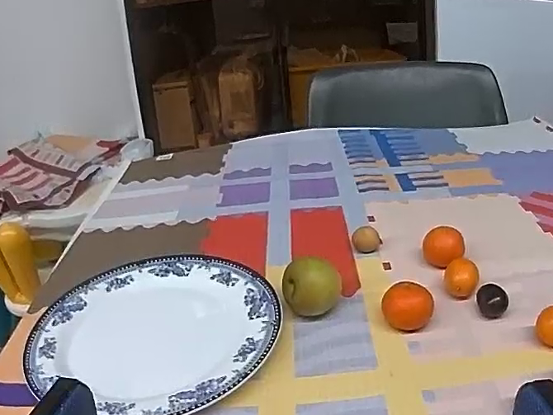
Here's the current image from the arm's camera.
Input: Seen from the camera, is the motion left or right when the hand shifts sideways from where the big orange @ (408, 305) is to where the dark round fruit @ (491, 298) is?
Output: Right.
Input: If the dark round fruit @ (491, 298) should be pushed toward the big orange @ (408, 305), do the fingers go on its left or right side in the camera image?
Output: Right.
